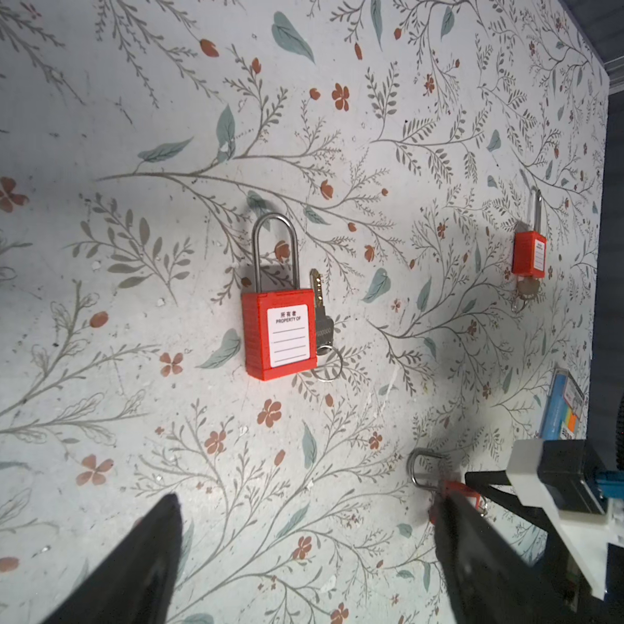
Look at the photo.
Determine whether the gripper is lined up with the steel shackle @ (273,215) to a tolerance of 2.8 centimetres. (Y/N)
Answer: N
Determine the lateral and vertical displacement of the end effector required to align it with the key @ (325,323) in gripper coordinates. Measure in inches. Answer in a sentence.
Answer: To line the gripper up with the key @ (325,323) in its own frame, it should move 0.5 inches to the right and 1.0 inches down.
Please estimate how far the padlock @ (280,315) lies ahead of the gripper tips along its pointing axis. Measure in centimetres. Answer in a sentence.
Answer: The forward offset of the padlock @ (280,315) from the gripper's fingertips along the tool axis is 11.1 centimetres.
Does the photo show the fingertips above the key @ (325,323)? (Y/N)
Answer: N.
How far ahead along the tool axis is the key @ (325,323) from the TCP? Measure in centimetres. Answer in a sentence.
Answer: The remaining forward travel before the fingers are even with the key @ (325,323) is 14.7 centimetres.
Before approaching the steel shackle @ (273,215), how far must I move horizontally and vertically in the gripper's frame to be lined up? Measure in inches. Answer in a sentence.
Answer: The in-plane displacement from the gripper axis to the steel shackle @ (273,215) amounts to 0.7 inches to the left and 1.8 inches up.
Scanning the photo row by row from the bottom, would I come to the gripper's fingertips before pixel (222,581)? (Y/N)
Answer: N.
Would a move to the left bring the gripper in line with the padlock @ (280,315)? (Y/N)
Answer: Y
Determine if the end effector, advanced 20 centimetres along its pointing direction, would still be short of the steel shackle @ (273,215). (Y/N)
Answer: N
